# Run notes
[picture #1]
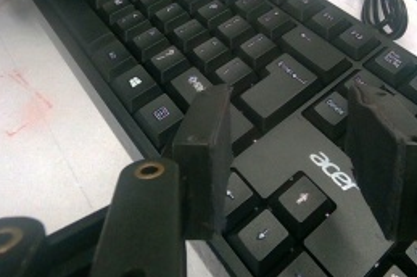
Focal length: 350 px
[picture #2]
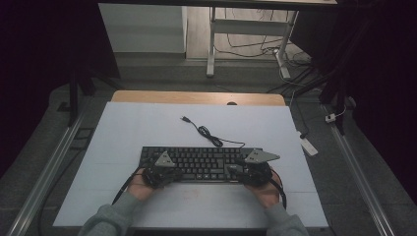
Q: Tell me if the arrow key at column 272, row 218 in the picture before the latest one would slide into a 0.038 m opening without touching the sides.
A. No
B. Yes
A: B
